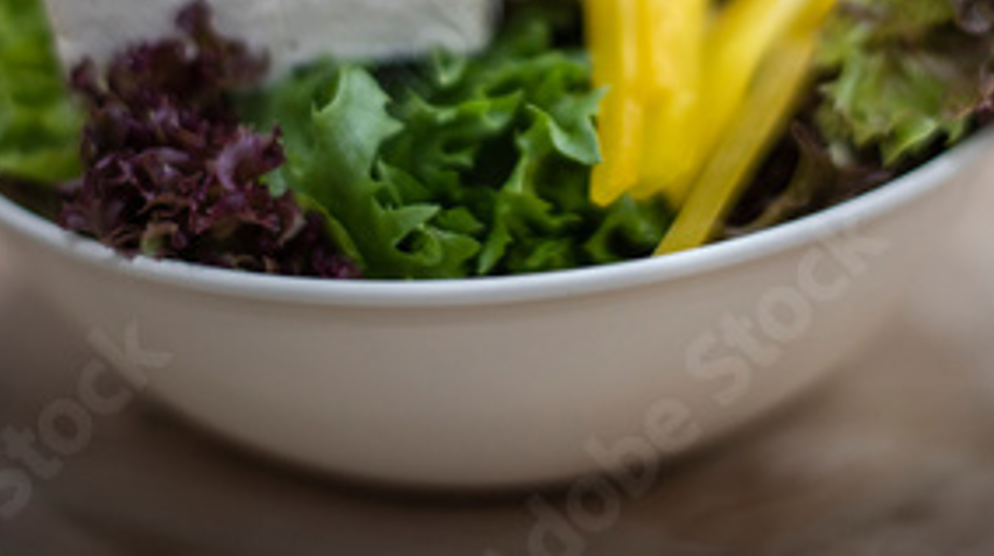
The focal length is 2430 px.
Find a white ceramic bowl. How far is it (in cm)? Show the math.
Pixel: (491, 333)
Edge pixels: (40, 291), (880, 323)
Apparent size = √((880 − 40)² + (323 − 291)²) = 841 px
True size ≈ 11.6 cm
Depth = focal length × true size ÷ apparent size = 2430 × 11.6 ÷ 841 = 33.5 cm
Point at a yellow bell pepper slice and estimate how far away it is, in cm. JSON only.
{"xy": [645, 26], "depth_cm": 35.1}
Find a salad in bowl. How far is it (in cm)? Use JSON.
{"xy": [495, 85], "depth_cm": 35.0}
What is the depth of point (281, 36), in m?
0.35
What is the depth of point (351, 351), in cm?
32.7
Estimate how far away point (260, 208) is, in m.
0.33
